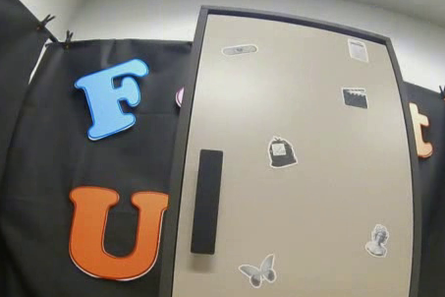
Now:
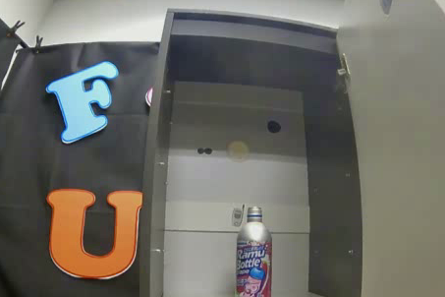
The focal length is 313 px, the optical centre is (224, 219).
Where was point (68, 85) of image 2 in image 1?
[97, 81]
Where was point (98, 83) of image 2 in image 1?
[128, 80]
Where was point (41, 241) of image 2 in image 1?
[61, 238]
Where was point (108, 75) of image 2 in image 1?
[138, 72]
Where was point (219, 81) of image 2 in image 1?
hidden
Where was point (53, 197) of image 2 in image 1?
[76, 194]
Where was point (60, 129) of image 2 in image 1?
[87, 125]
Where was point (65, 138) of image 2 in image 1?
[91, 134]
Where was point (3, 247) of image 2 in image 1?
[22, 242]
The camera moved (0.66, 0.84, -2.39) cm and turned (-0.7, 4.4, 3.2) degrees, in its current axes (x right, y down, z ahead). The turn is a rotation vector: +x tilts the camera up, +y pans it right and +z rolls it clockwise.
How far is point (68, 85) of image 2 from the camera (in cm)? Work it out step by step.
Match in image 1: (97, 81)
Lens distortion: too large to triangulate
Estimated depth ≈ 94.3 cm
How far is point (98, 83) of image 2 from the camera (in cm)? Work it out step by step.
Match in image 1: (128, 80)
Lens distortion: too large to triangulate
Estimated depth ≈ 95.9 cm
